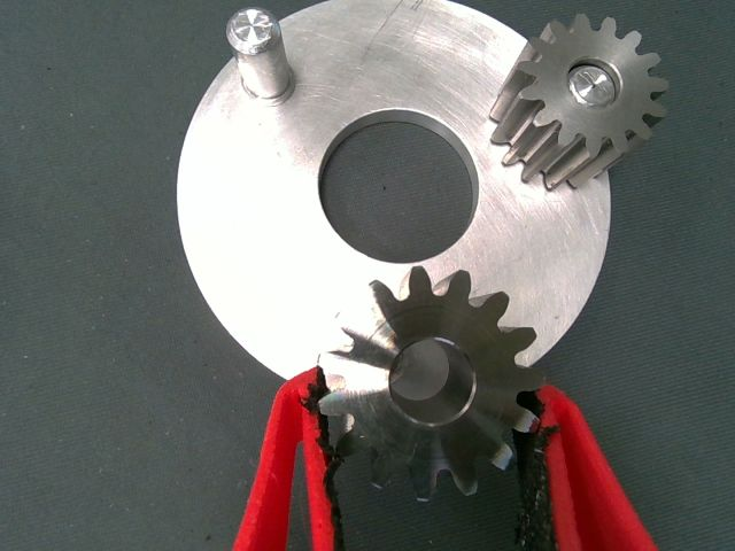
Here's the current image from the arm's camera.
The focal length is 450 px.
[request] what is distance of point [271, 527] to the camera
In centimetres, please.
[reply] Approximately 6.7 centimetres.
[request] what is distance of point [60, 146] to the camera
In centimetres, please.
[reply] Approximately 13.9 centimetres.
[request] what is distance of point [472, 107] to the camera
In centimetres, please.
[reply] Approximately 13.9 centimetres.
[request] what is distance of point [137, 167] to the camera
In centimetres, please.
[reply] Approximately 13.9 centimetres.
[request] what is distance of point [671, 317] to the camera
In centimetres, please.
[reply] Approximately 14.2 centimetres.
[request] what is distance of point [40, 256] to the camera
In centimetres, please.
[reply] Approximately 13.3 centimetres.
